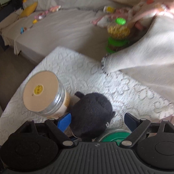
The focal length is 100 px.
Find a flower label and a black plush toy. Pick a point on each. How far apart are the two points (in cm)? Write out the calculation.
Flower label: pixel (38, 89), depth ≈ 13.7 cm
Black plush toy: pixel (92, 113), depth ≈ 15.0 cm
Offset in the image plane ≈ 9.1 cm
Depth offset = 15.0 − 13.7 = 1.3 cm
Total distance = √(offset in the image plane² + depth offset²) = √(9.1² + 1.3²) = 9.2 cm
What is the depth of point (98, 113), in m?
0.151
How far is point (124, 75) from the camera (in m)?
0.252
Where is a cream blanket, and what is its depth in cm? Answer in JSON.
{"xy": [156, 66], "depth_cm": 16.0}
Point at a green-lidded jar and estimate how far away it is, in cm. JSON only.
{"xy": [114, 136], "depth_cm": 12.2}
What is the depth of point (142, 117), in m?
0.206
